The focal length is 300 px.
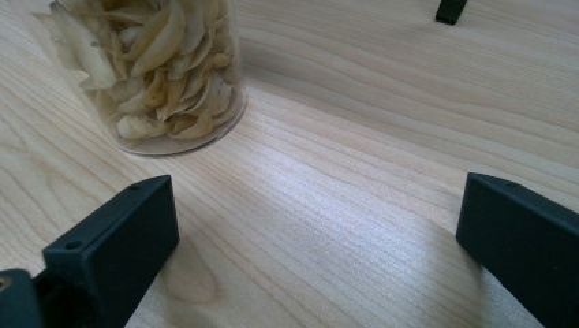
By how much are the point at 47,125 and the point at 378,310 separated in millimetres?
206

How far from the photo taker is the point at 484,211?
0.290 feet

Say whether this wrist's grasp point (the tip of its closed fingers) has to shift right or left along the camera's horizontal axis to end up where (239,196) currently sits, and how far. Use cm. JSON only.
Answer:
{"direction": "left", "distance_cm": 3.3}

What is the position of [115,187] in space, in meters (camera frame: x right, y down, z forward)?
(-0.088, 0.012, 0.149)

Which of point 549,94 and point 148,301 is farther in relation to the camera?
point 549,94

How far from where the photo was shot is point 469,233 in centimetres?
9.6

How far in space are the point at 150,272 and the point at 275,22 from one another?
0.23 meters

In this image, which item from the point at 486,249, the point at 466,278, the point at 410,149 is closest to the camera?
the point at 486,249

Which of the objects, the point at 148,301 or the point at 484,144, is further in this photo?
the point at 484,144

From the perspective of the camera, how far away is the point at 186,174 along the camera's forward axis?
155 millimetres

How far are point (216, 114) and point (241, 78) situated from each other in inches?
1.02

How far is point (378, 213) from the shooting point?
0.14 meters

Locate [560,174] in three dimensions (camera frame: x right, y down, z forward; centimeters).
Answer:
(14.3, 0.5, 15.5)

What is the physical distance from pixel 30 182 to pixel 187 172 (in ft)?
0.26

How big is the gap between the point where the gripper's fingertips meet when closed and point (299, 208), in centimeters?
3.3

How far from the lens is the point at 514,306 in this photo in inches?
4.52

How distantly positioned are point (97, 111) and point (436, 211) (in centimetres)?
16.8

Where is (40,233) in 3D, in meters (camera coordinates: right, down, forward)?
(-0.114, 0.031, 0.135)

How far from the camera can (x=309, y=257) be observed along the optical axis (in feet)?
0.42

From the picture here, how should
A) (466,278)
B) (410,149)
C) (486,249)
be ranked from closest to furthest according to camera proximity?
1. (486,249)
2. (466,278)
3. (410,149)

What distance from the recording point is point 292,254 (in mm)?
129

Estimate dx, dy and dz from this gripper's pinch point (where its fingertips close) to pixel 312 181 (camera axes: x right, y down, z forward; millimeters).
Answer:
(3, 0, 40)

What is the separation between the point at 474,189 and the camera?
0.302ft

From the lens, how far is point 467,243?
0.11m

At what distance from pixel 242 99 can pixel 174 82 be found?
0.05m

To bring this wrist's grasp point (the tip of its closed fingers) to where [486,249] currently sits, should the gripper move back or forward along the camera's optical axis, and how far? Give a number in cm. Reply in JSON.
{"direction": "back", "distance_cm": 2.4}
